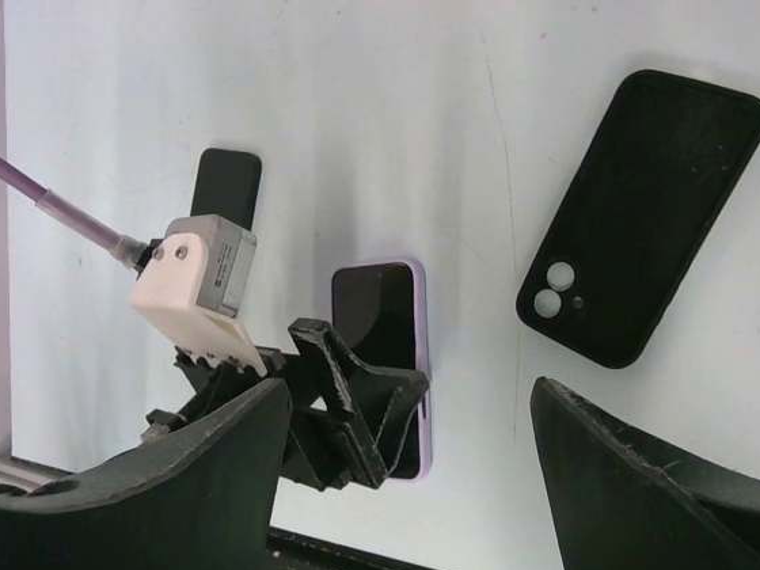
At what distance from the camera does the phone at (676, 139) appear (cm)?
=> 27.4
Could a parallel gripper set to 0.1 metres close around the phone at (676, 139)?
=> yes
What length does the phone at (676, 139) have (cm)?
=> 15.4
